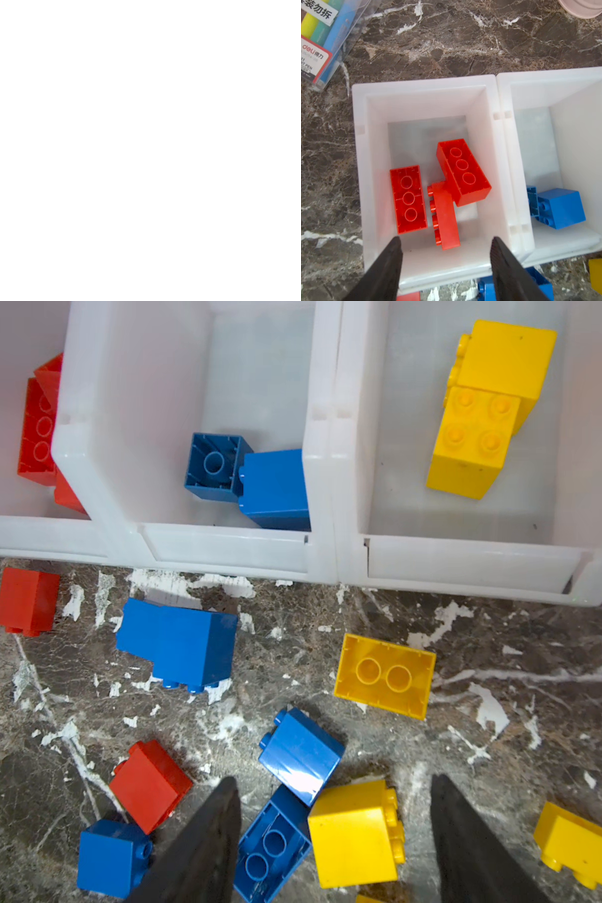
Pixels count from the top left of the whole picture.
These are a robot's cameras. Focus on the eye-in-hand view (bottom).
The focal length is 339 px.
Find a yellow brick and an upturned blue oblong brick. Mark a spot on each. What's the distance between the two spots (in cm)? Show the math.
Yellow brick: at (354, 833), depth ≈ 16.5 cm
Upturned blue oblong brick: at (271, 848), depth ≈ 18.3 cm
Gap in the image plane ≈ 4.8 cm
Depth gap = 18.3 − 16.5 = 1.8 cm
Distance = √(gap in the image plane² + depth gap²) = √(4.8² + 1.8²) = 5.1 cm
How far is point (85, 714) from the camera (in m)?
0.234
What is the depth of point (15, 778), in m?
0.242
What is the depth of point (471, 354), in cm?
16.4
